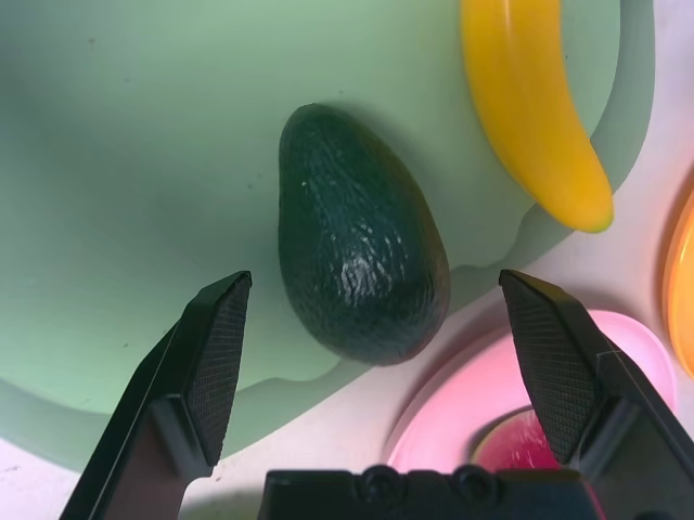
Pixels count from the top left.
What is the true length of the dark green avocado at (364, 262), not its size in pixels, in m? 0.082 metres.
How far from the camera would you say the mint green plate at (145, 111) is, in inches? 5.5 inches.
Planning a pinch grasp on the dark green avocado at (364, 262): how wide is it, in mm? 57 millimetres.
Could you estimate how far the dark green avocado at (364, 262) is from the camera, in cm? 13.7 centimetres.
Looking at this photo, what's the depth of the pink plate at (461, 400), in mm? 212 millimetres.
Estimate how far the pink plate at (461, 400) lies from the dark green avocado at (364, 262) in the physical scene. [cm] 11.5 centimetres.
